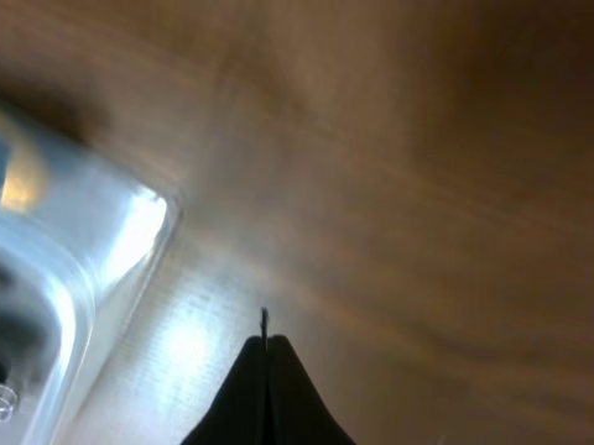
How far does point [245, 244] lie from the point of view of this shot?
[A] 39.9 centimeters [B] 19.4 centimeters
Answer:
B
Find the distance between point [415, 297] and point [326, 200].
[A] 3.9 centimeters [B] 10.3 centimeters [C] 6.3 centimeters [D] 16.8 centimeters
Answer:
C
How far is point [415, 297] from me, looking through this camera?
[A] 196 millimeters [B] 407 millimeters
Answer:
A
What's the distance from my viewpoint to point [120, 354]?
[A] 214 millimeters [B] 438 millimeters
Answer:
A
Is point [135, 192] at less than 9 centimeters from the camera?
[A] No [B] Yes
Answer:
A
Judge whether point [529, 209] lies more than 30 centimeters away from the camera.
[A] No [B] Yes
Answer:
A
